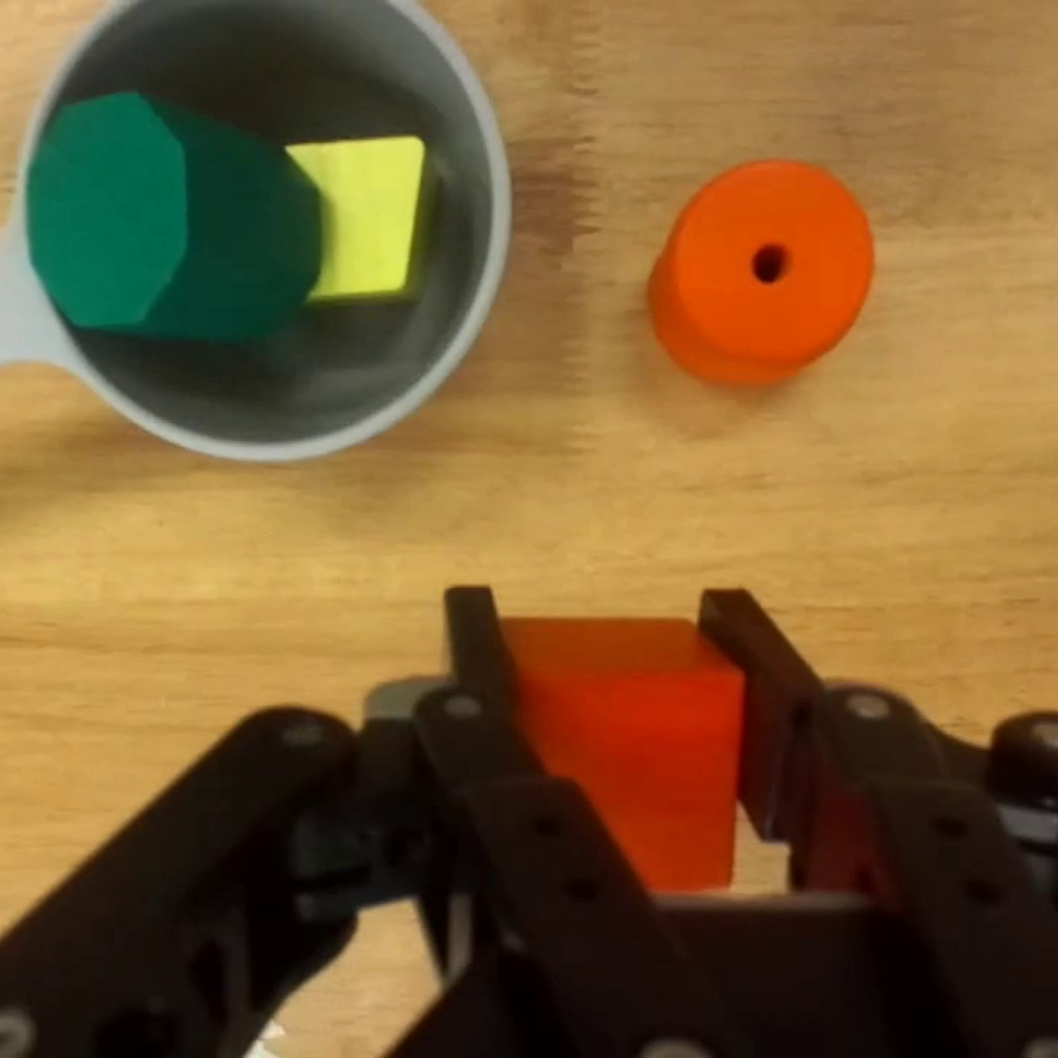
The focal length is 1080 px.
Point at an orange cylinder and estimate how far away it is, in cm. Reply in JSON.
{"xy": [766, 272], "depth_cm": 20.5}
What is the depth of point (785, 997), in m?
0.085
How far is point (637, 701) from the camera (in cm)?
14.3
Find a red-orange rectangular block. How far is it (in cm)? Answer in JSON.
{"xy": [632, 736], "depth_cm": 14.3}
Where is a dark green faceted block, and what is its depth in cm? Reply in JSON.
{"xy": [175, 222], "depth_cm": 17.2}
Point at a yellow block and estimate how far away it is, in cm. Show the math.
Position in the image: (369, 222)
Endpoints: (354, 140), (367, 295)
Apparent size = sqrt((367 - 354)^2 + (295 - 140)^2) = 156 px
Real size ≈ 2.9 cm
Distance from the camera = focal length * real size / apparent size = 1080 * 2.9 / 156 = 20.1 cm
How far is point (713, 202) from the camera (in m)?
0.196
